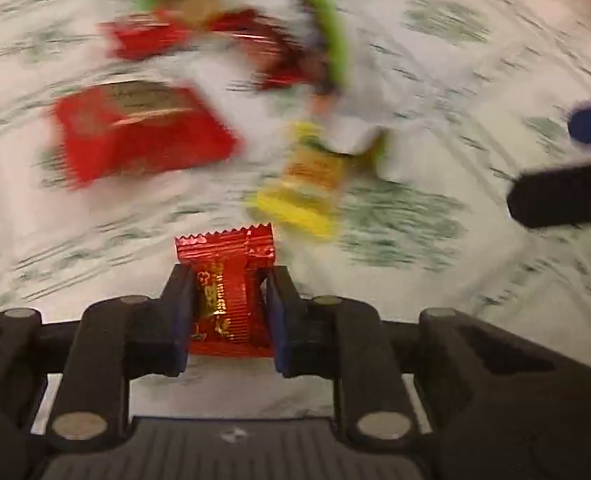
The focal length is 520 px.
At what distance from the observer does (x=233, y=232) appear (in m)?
0.156

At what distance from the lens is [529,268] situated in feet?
0.607

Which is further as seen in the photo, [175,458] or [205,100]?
[205,100]

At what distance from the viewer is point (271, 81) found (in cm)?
21.8

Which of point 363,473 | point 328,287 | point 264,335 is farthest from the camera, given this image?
point 328,287

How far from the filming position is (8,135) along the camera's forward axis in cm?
20.2

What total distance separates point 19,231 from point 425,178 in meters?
0.160

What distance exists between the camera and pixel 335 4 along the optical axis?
0.834 feet

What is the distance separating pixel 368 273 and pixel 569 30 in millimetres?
202

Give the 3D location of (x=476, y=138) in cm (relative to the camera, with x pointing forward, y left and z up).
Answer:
(21.4, -7.9, 4.1)

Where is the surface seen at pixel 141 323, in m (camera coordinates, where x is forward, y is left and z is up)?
(0.099, 0.030, -0.017)

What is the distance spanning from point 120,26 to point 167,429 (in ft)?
0.669

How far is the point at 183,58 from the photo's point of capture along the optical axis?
0.230 metres

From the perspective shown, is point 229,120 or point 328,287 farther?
point 229,120

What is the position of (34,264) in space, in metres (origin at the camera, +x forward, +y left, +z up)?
(0.174, 0.094, -0.012)

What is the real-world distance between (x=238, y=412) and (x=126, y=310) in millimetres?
72

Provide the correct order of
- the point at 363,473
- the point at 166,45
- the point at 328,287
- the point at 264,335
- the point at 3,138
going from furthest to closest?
the point at 166,45
the point at 3,138
the point at 328,287
the point at 264,335
the point at 363,473

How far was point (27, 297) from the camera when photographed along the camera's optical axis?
16.8 cm

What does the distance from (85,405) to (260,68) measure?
178mm

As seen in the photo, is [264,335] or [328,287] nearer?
[264,335]

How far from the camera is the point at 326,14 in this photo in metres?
0.200

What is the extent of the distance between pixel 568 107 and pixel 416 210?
107 mm

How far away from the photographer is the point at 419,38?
244 millimetres
